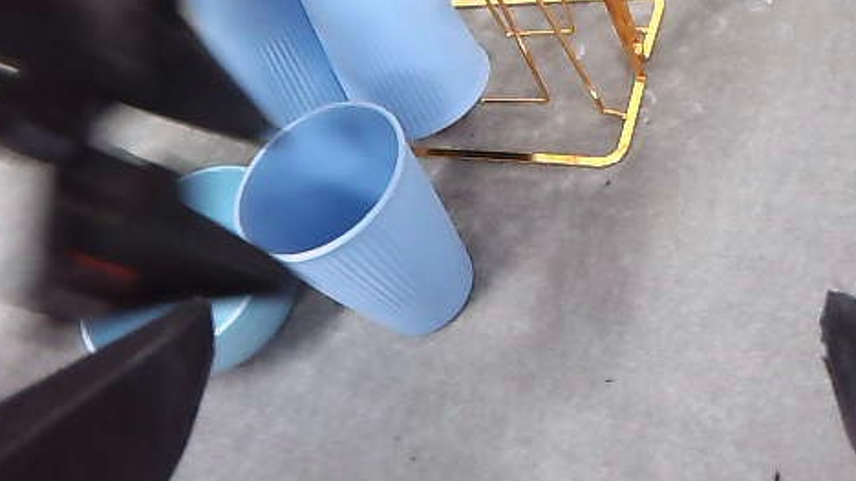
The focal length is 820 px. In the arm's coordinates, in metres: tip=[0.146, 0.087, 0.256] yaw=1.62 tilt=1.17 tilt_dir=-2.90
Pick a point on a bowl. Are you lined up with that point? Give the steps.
Bowl: pixel (256, 320)
Spot straight below the gripper: below the picture
Offset right in the picture ≈ -0.220 m
Offset up in the picture ≈ 0.147 m
Picture right, in the arm's axes = (cos(yaw), sin(yaw)) = (cos(1.62), sin(1.62)) = (-0.049, 0.999)
Picture up, in the arm's axes = (-sin(yaw), cos(yaw)) = (-0.999, -0.049)
Move = offset right · picture right + offset up · picture up = -0.220 · (-0.049, 0.999) + 0.147 · (-0.999, -0.049) = (-0.136, -0.227) m
Goal = tip + move = (0.146, 0.087) + (-0.136, -0.227) = (0.010, -0.140) m
Distance to move = √((-0.136)² + (-0.227)²) = 0.265 m
Lined up (within 0.02 m)? 0.265 ≥ 0.02, so no
